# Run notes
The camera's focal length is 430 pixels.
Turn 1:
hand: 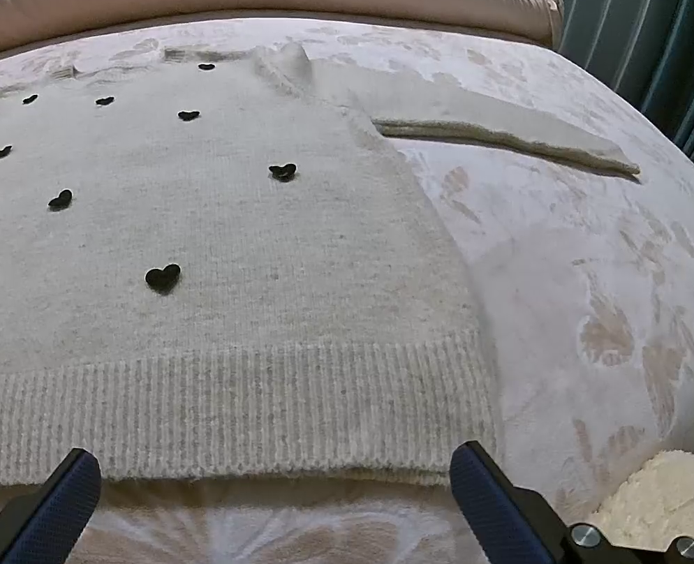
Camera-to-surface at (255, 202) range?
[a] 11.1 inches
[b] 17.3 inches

[a] 11.1 inches

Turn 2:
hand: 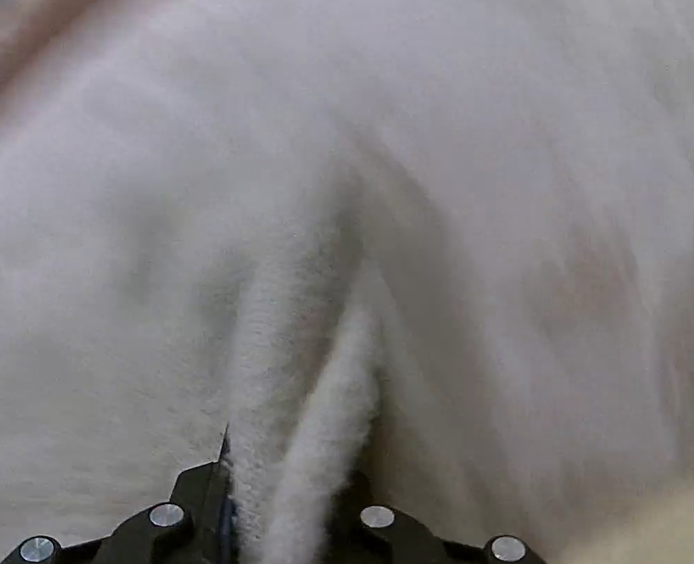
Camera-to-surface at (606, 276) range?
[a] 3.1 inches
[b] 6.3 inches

[b] 6.3 inches

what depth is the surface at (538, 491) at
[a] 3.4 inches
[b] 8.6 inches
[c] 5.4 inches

[c] 5.4 inches

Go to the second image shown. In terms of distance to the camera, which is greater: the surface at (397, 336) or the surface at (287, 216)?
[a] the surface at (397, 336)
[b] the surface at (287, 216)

[b] the surface at (287, 216)

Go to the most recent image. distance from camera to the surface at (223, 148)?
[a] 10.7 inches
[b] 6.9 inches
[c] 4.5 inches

[a] 10.7 inches

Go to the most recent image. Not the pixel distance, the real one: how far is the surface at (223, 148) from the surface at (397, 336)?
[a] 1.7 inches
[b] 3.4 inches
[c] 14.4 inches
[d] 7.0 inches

[d] 7.0 inches

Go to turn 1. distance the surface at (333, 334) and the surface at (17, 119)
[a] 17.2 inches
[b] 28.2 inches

[a] 17.2 inches

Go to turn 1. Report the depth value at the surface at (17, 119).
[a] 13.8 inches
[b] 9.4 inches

[a] 13.8 inches

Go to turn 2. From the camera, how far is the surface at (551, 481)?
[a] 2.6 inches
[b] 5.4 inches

[b] 5.4 inches

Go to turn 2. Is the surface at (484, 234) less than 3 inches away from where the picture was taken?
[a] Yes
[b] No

[b] No

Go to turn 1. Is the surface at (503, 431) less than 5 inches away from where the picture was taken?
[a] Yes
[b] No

[b] No

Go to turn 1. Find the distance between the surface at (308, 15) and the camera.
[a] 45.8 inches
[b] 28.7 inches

[b] 28.7 inches

